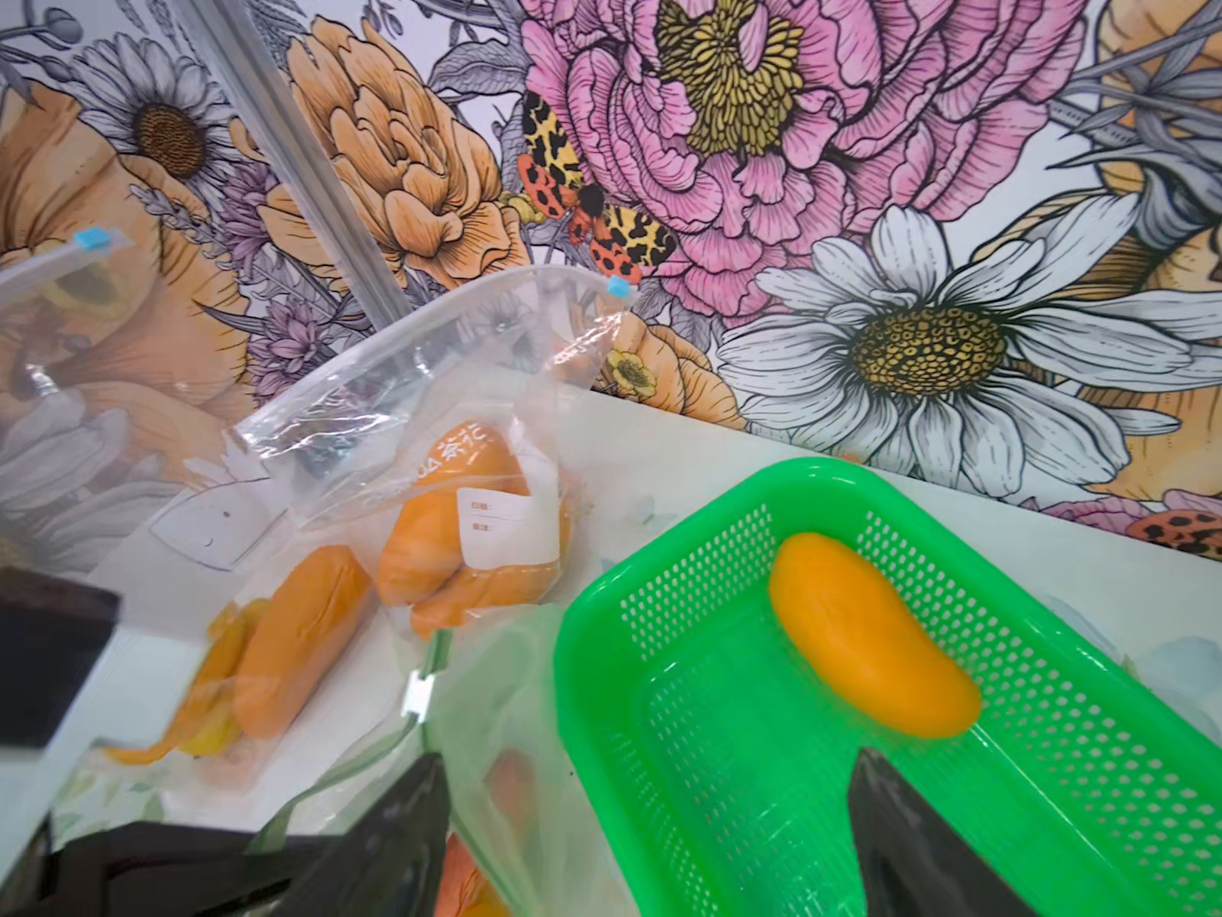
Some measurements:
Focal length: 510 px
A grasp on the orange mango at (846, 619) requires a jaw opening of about 71 millimeters.
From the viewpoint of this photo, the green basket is 280 millimeters away.
